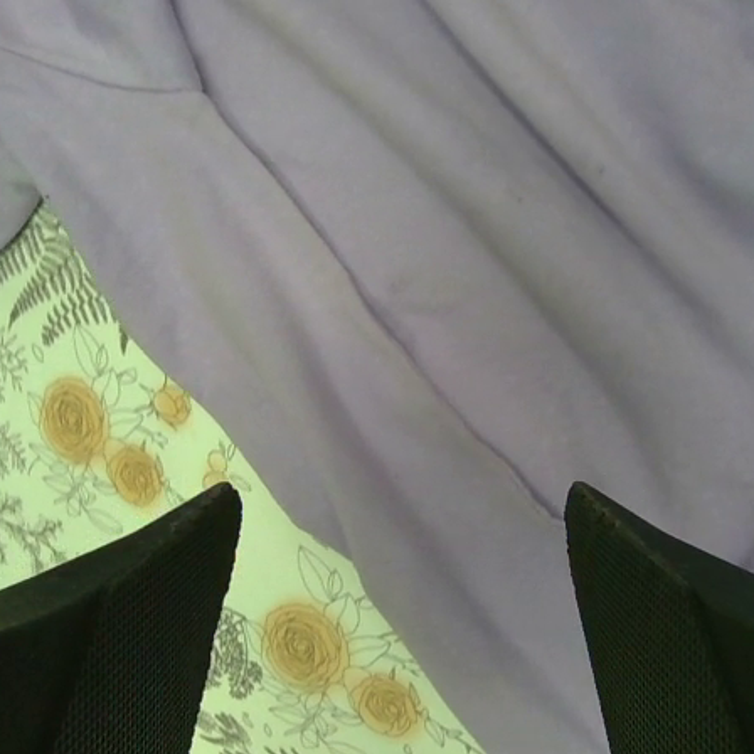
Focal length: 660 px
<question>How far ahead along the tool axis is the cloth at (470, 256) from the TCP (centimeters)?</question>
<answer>10.8 cm</answer>
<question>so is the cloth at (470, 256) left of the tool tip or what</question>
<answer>no</answer>
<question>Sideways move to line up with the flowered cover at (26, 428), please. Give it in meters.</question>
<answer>0.180 m to the left</answer>
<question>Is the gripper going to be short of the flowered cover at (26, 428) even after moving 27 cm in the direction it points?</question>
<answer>no</answer>
